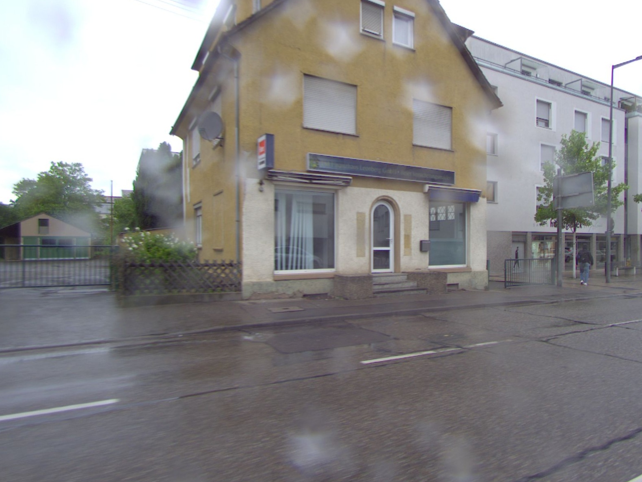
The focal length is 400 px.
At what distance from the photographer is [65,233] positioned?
4878 cm

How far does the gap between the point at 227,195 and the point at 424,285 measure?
250 inches

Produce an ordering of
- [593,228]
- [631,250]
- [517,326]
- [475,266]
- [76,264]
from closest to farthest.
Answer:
[517,326] < [76,264] < [475,266] < [593,228] < [631,250]

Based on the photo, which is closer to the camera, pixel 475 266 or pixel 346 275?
pixel 346 275

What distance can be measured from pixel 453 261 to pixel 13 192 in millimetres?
72264

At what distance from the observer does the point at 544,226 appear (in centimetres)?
2813

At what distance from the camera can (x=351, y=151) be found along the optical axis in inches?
468

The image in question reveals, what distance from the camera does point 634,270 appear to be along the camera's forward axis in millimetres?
25515

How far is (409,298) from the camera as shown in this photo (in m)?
10.8

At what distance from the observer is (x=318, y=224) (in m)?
14.5

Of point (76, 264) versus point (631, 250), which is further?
point (631, 250)

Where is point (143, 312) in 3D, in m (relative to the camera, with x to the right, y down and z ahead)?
(-3.74, 1.46, 8.72)

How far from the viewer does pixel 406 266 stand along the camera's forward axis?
1281 centimetres

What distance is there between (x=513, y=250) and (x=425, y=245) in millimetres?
17067

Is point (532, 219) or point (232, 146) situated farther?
point (532, 219)

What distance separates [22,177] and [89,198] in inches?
368

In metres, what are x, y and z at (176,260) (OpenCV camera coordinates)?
(-3.43, 0.45, 9.76)

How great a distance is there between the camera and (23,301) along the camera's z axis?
31.3ft

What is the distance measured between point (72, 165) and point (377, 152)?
7186 centimetres

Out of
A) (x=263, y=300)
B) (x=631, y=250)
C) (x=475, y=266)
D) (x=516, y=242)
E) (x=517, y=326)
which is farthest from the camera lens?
(x=631, y=250)

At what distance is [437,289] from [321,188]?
472 centimetres

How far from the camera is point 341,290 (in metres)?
11.0

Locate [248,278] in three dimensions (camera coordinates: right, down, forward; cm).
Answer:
(-186, 93, 1046)
